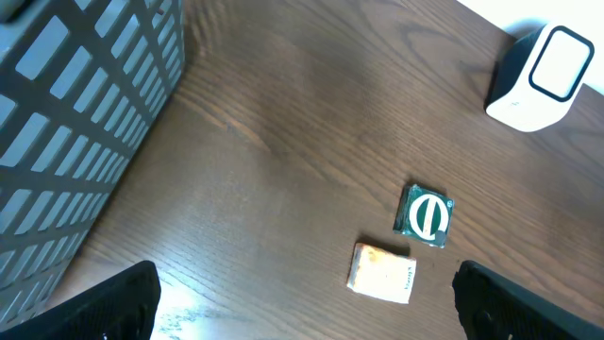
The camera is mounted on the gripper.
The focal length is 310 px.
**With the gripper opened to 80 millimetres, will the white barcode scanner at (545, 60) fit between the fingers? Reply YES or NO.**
NO

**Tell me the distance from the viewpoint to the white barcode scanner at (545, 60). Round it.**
Roughly 39 centimetres

